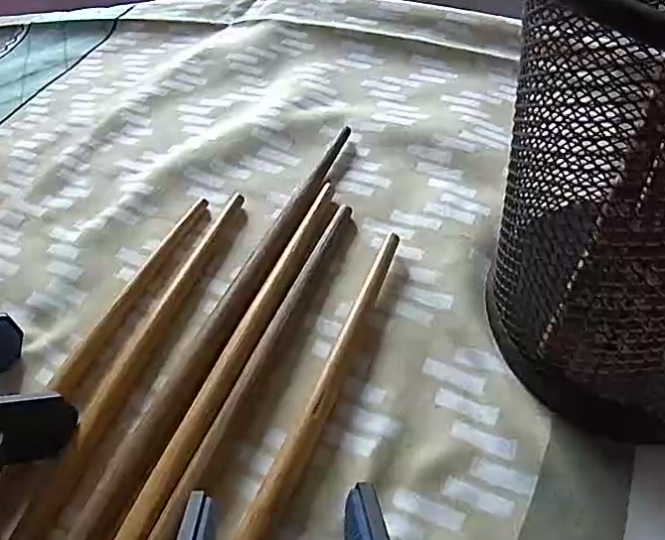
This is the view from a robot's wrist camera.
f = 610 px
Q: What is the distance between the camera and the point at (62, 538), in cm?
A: 12.1 cm
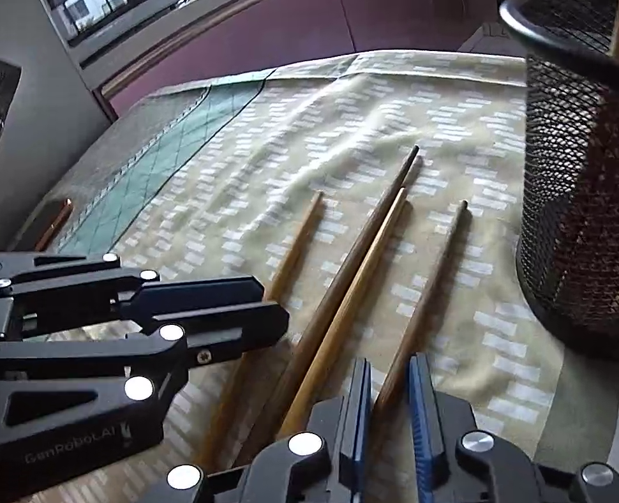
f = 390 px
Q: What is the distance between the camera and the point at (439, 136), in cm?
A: 20.0 cm
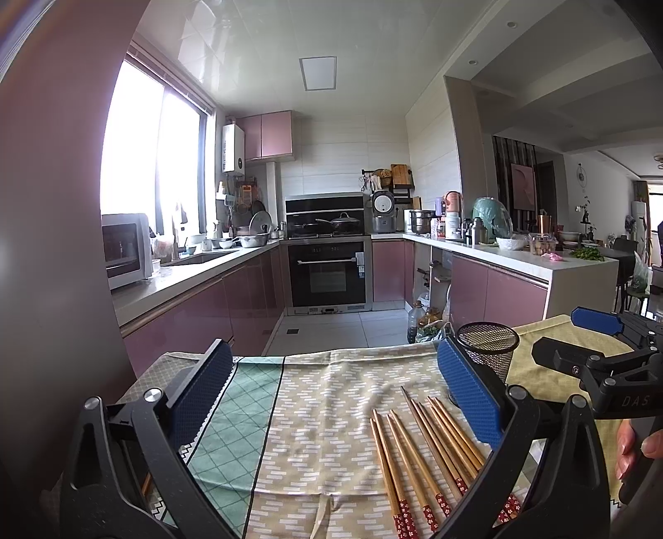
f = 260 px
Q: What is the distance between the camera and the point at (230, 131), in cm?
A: 220.1 cm
